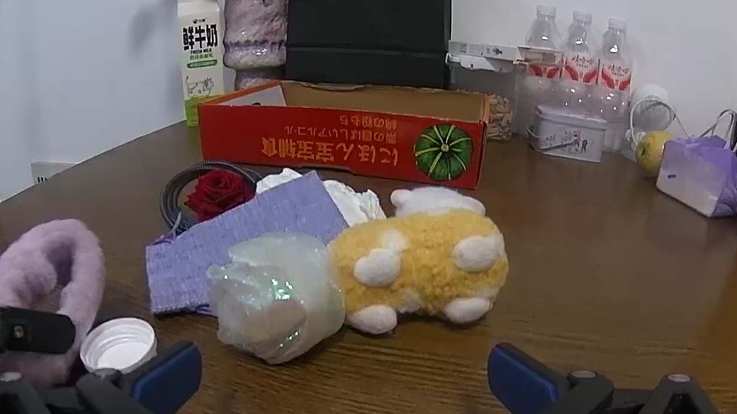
1. If they were exactly equal in size, which would fill more of the frame: the white plastic lid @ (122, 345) or the purple pouch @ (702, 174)?
the white plastic lid
2. In a re-render with exponential distance fog, which would show stronger contrast, the white plastic lid or the purple pouch?
the white plastic lid
3. Which way, right or left, is the correct direction to pan the camera to centre the purple pouch?
right
4. To have a horizontal scan of the image reach the white plastic lid only after the purple pouch, should it begin at the right or left edge?
right
5. If you read the image row by row starting at the top edge, which of the purple pouch or the white plastic lid comes up first?
the purple pouch
6. The white plastic lid would end up on which side, left or right, if the picture were turned through 180°?
right
